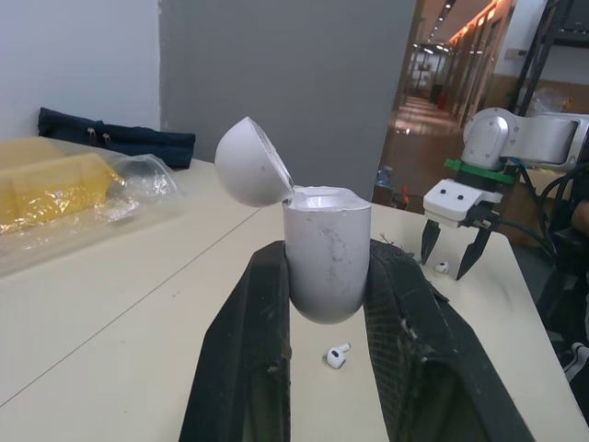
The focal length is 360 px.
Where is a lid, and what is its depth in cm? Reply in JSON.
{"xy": [252, 174], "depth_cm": 8.2}
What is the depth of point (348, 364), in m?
0.276
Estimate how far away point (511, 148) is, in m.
0.377
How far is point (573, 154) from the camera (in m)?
0.353
